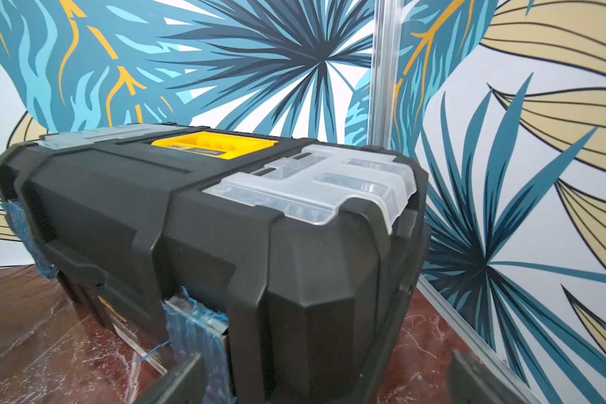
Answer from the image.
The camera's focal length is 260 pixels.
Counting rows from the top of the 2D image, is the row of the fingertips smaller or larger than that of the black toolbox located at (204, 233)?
larger
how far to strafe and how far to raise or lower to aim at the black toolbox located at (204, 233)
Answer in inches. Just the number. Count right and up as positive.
[-2.3, 1.1]
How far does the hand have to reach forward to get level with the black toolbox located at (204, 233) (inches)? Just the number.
1.7
